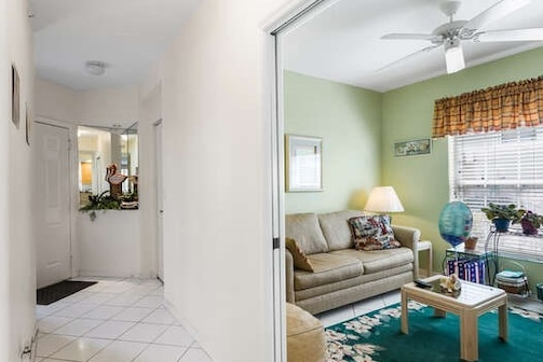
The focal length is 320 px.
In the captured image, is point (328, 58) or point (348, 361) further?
point (328, 58)

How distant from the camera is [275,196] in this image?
5.51 feet

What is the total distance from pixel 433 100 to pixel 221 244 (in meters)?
3.56

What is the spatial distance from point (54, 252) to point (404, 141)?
493 centimetres

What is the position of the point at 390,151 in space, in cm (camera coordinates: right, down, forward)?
(176, -44, 478)

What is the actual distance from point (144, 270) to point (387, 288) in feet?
10.1

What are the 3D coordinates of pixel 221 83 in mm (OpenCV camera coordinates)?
(-326, -636, 2060)

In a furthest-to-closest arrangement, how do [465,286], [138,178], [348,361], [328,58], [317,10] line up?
[138,178] > [328,58] > [465,286] > [348,361] > [317,10]

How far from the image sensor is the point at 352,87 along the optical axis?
4588 millimetres

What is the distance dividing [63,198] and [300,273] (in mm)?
3275

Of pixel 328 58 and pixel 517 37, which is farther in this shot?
pixel 328 58

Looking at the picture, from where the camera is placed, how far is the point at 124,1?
2308 mm

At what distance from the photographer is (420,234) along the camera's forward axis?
428 cm

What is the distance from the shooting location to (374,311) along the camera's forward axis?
3107mm

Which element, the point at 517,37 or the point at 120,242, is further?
the point at 120,242

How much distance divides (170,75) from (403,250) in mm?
3137

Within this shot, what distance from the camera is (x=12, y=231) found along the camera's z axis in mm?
1223

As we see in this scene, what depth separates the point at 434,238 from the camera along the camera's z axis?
4.19 m

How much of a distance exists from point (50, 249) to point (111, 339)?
6.81ft

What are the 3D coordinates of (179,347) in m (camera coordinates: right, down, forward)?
(-0.71, 1.28, 2.40)

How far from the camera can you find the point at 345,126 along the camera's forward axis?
452 cm

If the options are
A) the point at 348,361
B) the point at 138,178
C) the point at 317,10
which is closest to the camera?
the point at 317,10

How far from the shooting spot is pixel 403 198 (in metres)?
4.57
